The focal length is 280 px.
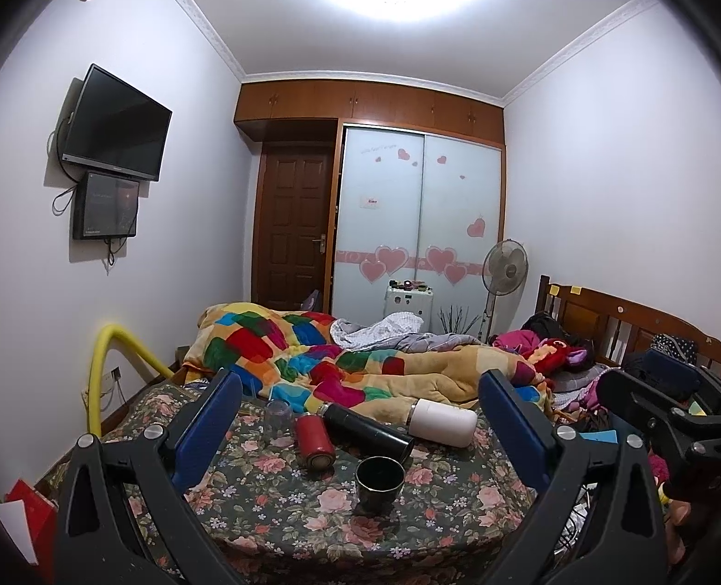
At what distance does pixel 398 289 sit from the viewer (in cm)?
217.5

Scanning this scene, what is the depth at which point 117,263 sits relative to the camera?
104.8cm

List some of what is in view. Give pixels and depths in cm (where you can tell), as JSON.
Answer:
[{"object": "floral-covered table", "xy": [277, 506], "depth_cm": 34.9}, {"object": "yellow padded rail", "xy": [96, 371]}, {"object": "white flask", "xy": [444, 422], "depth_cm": 50.6}, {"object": "black flask", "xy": [368, 429], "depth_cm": 49.9}, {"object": "colourful patchwork blanket", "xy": [323, 359], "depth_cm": 105.6}, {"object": "dark green cup", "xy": [379, 483], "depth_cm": 38.5}]

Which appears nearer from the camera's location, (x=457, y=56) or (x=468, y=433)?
(x=468, y=433)

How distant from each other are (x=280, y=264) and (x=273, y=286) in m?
0.262

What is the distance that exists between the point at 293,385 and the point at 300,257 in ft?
7.471

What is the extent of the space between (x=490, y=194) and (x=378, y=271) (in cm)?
127.8

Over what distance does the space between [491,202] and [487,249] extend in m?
0.446

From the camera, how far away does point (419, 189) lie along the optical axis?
91.67 inches

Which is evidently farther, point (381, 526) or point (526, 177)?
point (526, 177)

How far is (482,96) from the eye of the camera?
2.084 metres

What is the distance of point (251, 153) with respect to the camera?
2754mm

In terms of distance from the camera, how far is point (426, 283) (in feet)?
8.060

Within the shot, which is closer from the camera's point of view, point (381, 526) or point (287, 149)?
point (381, 526)

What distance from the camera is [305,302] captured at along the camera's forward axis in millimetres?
2915

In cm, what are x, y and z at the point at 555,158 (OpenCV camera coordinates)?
(136.6, -93.6, 147.2)

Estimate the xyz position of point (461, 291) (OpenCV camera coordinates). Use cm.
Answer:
(91.0, -0.6, 246.0)

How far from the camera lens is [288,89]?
209.8 cm
